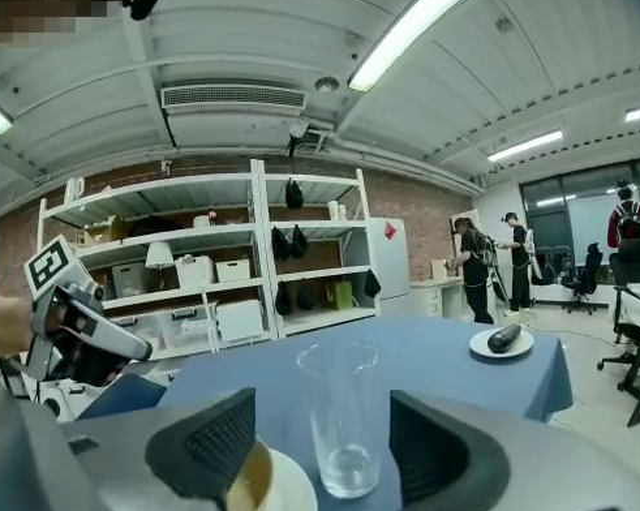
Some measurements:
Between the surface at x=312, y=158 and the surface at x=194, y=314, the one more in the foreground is the surface at x=194, y=314.
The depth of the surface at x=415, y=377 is 0.28m.
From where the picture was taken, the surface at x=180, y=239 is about 1.28m away.
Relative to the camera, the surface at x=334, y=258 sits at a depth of 2.31m.
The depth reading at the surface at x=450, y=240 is 3.37m.
